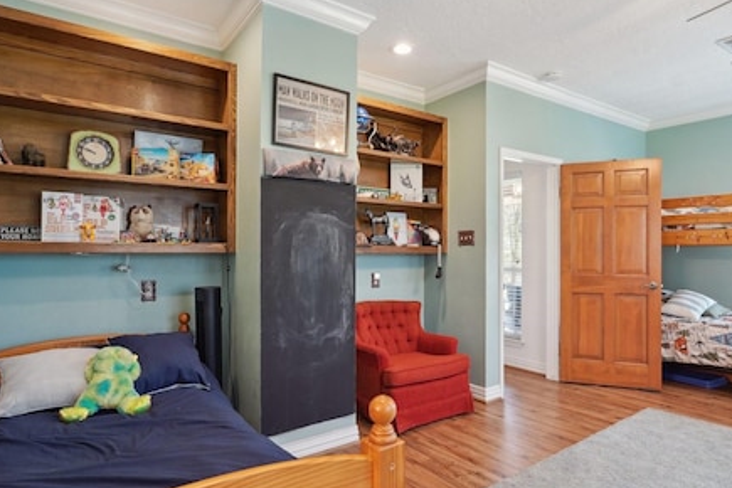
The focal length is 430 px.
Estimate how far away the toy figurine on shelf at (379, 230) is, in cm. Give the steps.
Edges: (379, 213), (379, 245)
Actual span ≈ 27.6 cm
Apparent span = 245 − 213 = 32 px
Distance from the camera = focal length × actual span ÷ apparent span = 430 × 27.6 ÷ 32 = 370.9 cm
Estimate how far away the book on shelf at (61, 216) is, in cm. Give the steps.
Edges: (61, 191), (61, 242)
Actual span ≈ 28.6 cm
Apparent span = 242 − 191 = 51 px
Distance from the camera = focal length × actual span ÷ apparent span = 430 × 28.6 ÷ 51 = 241.1 cm
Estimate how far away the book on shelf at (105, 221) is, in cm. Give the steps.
Edges: (102, 195), (102, 242)
Actual span ≈ 27.9 cm
Apparent span = 242 − 195 = 47 px
Distance from the camera = focal length × actual span ÷ apparent span = 430 × 27.9 ÷ 47 = 255.3 cm
